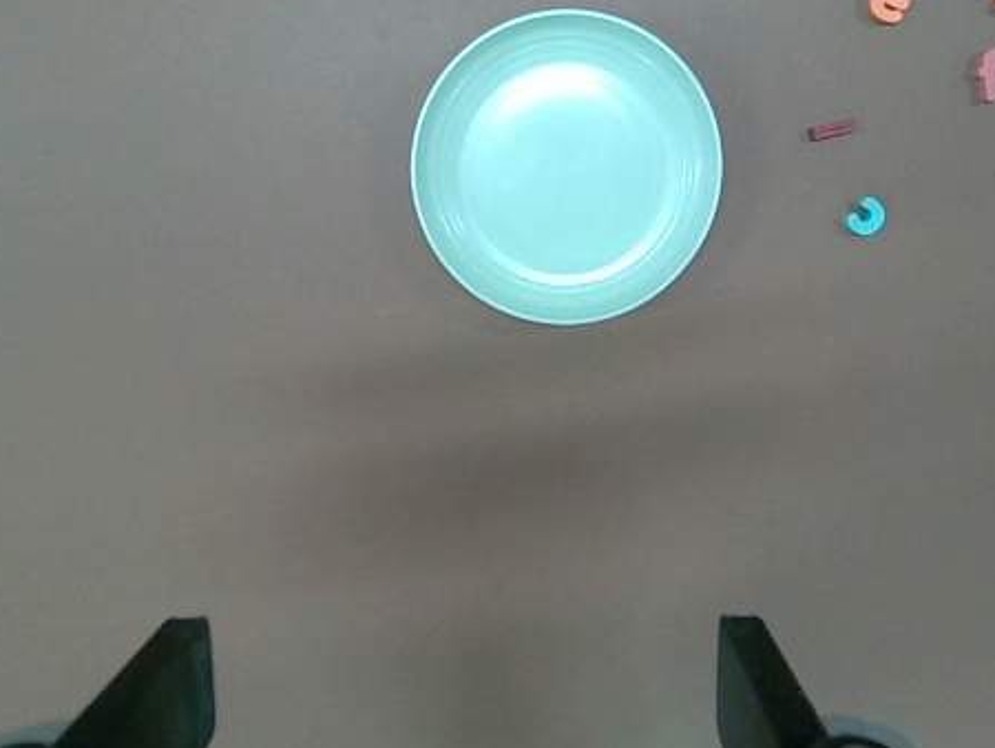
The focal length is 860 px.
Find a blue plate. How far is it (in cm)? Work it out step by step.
Pixel: (567, 144)
Opposite edges: (457, 57), (676, 276)
Size in pixels = sqrt((676 - 457)**2 + (276 - 57)**2) = 310 px
Real size ~ 19.8 cm
Distance = focal length * real size / size in pixels = 860 * 19.8 / 310 = 54.9 cm
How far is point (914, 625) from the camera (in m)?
0.64
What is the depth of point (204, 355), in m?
0.59
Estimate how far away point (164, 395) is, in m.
0.60
